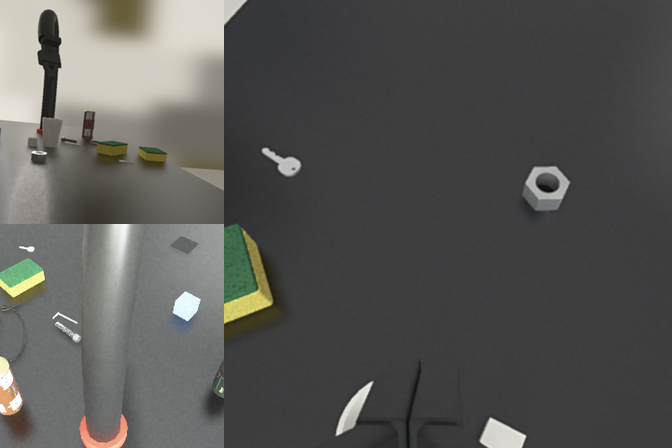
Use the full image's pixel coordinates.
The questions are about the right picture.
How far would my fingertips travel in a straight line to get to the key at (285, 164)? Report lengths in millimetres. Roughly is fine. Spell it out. Three hundred ninety-five millimetres.
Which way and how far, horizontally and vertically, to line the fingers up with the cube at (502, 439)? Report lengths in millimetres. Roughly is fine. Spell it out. Right by thirty-seven millimetres, then down by one hundred thirty-eight millimetres.
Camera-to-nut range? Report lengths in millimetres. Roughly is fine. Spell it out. Four hundred thirty-nine millimetres.
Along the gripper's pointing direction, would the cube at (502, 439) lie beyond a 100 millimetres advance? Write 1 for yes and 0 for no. 1
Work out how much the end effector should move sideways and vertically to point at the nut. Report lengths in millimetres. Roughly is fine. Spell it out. Right by ninety-two millimetres, then up by thirty-nine millimetres.
